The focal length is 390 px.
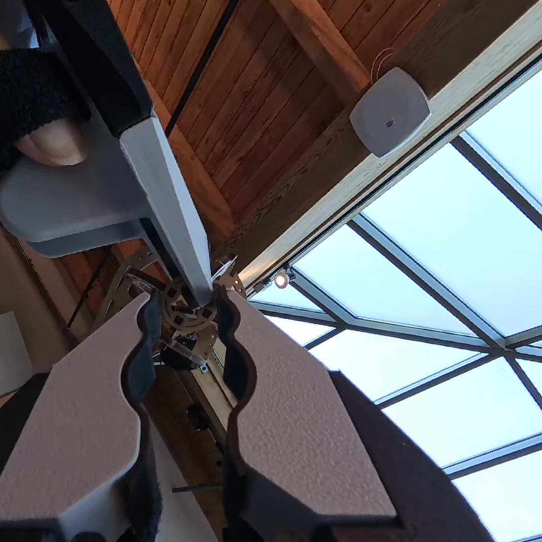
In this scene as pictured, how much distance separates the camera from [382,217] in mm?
3395

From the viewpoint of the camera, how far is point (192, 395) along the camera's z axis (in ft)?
13.322

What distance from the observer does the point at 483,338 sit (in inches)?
150.33

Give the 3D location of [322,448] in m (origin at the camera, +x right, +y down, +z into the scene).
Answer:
(0.009, 0.035, 0.074)

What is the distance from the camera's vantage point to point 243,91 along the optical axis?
2795 mm

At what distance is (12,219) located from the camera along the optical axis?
11.6cm

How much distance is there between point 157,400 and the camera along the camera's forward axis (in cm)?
440.4

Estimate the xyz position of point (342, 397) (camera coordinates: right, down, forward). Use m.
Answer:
(0.015, 0.029, 0.089)

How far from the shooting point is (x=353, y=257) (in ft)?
11.988

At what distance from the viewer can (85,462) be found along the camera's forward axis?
62 millimetres

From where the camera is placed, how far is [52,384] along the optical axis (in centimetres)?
7.9

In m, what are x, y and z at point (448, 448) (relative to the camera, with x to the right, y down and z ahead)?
(1.657, 1.772, 3.995)

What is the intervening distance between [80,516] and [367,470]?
5.1cm
